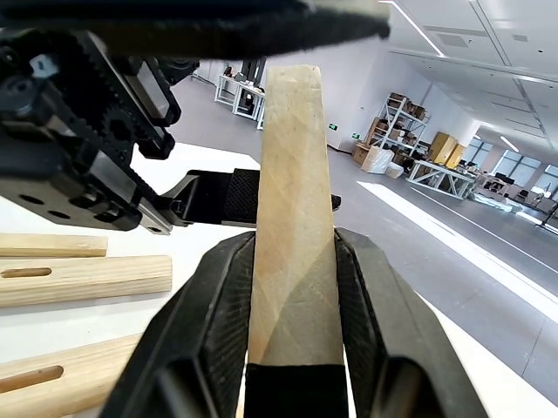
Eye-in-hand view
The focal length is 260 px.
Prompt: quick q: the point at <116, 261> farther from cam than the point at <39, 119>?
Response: yes

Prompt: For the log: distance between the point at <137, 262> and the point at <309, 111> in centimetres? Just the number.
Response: 24

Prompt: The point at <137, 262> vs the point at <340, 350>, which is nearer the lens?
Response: point at <340, 350>

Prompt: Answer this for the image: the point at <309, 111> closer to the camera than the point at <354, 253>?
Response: no

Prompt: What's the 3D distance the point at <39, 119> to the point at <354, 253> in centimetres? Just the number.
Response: 10

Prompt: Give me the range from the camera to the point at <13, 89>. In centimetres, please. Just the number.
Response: 8

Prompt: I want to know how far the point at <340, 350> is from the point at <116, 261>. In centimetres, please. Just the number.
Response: 27

